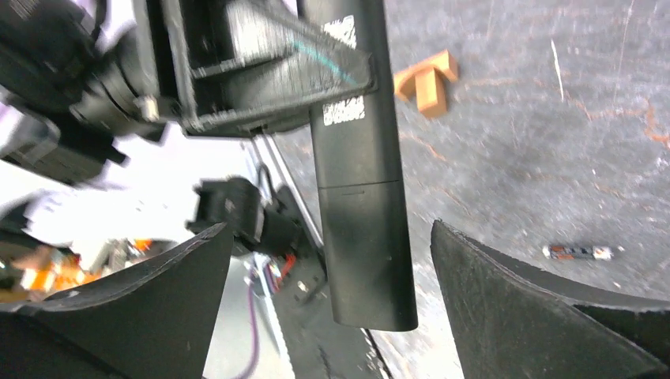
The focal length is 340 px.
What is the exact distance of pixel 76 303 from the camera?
0.07 m

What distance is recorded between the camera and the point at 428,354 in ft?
1.02

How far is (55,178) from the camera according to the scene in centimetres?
25.9

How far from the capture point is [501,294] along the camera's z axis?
8.7 cm

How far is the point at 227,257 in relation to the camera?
14.4 centimetres

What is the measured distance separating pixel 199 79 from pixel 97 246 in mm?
1231

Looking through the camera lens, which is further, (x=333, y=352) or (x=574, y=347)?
(x=333, y=352)

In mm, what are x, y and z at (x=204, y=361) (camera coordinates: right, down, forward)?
(-45, 60, 118)

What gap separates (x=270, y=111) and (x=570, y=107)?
0.28 meters

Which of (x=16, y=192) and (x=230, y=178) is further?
(x=230, y=178)

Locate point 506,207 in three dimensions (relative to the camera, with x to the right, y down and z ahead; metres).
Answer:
(0.157, 0.016, 0.308)

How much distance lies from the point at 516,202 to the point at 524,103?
0.332 feet

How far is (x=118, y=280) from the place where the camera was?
0.08 meters

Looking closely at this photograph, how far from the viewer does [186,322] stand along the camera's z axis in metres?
0.10

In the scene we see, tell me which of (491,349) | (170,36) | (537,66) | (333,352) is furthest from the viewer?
(333,352)

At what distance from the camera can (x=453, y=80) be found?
0.40m

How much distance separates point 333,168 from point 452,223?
232 millimetres

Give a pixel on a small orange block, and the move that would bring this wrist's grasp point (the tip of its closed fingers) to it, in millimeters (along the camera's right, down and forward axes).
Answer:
[427, 80], offset (111, -143, 244)
